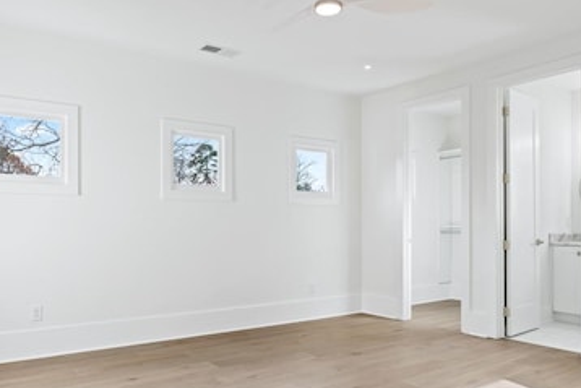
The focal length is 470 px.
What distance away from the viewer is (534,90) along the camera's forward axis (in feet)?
19.3

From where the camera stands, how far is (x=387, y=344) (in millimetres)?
4633

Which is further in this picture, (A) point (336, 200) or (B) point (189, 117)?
(A) point (336, 200)

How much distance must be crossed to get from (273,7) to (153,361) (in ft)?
10.1

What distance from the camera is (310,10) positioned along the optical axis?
3.10 meters

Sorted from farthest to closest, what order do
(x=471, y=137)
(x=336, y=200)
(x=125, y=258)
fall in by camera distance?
(x=336, y=200) → (x=471, y=137) → (x=125, y=258)

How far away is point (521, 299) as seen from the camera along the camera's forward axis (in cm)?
529

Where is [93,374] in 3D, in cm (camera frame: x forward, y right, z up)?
(342, -156, -142)

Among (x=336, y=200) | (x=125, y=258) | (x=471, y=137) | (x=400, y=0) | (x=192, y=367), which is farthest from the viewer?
(x=336, y=200)

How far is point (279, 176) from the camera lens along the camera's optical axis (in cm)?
566

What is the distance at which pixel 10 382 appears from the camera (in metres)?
3.16

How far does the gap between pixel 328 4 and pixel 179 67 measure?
8.05 ft

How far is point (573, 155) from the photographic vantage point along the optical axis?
21.0ft

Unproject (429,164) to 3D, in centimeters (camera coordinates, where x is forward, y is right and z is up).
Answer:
(769, 212, 43)

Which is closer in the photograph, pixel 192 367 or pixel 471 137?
pixel 192 367

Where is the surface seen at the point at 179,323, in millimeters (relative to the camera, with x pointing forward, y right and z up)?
(4676, -1173, -1359)

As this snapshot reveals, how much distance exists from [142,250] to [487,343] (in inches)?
140

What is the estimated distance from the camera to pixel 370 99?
648 centimetres

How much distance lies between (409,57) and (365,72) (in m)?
0.57

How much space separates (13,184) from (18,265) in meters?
0.70

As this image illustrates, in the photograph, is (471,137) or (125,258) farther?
(471,137)

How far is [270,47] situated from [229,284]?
253 centimetres

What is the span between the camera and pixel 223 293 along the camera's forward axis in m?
5.07
